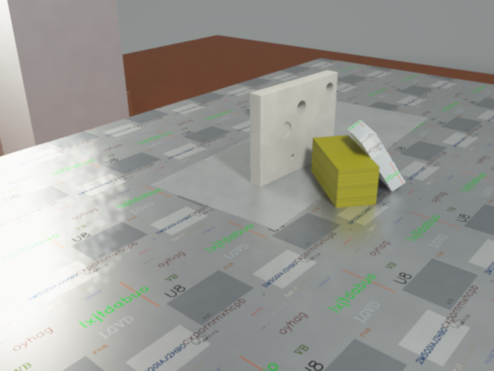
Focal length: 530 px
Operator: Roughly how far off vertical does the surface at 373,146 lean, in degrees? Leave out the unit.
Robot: 0
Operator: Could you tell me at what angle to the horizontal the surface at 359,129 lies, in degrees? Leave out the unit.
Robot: 34
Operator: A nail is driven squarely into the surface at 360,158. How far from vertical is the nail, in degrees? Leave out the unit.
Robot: 0
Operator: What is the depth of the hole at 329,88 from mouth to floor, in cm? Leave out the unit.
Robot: 1.2
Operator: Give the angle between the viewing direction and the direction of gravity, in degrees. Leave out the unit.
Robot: 64
